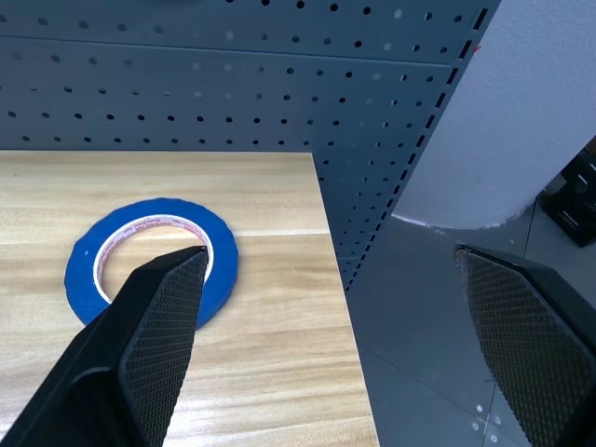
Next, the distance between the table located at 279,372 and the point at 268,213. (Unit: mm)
about 133 millimeters

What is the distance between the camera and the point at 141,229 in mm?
about 279 millimeters

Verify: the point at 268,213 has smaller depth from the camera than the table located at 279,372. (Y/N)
N

